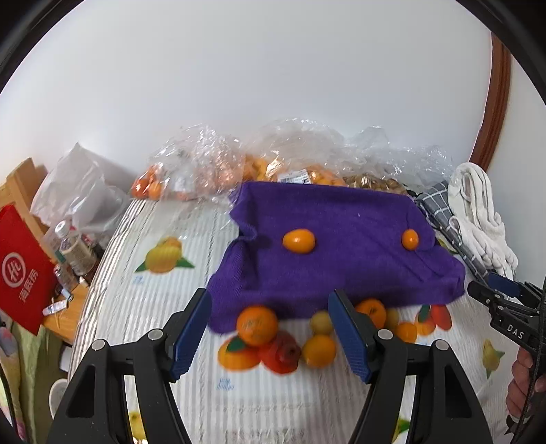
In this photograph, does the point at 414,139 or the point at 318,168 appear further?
the point at 414,139

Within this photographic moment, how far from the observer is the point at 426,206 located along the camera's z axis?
376mm

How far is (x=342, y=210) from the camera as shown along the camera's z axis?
360 mm

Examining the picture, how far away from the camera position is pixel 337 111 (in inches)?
15.60

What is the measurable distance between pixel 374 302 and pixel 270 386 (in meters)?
0.14

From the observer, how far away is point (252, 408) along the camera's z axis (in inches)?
5.47

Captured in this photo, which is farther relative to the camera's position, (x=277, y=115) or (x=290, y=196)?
(x=277, y=115)

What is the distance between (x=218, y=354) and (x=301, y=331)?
92 mm

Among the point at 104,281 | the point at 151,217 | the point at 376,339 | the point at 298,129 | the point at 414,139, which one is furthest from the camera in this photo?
the point at 414,139

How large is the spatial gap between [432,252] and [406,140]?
30.4 centimetres

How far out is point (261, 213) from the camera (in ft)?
1.09

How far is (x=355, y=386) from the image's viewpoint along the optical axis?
157 mm

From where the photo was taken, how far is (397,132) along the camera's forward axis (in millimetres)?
419

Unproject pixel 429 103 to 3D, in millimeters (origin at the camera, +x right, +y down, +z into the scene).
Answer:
(394, -310, 364)

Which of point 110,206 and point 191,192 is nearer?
point 191,192

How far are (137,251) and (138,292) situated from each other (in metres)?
0.07

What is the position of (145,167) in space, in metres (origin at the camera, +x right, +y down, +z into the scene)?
(-0.317, -0.141, 0.447)

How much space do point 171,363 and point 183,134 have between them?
1.238 ft

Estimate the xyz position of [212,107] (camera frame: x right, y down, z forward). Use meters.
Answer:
(-0.121, -0.237, 0.378)

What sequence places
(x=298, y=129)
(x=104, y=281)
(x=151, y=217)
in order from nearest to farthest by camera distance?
(x=104, y=281) < (x=151, y=217) < (x=298, y=129)

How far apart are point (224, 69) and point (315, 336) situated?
45.6 cm

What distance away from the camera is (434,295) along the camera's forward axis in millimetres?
221

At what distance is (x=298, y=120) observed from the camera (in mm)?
376
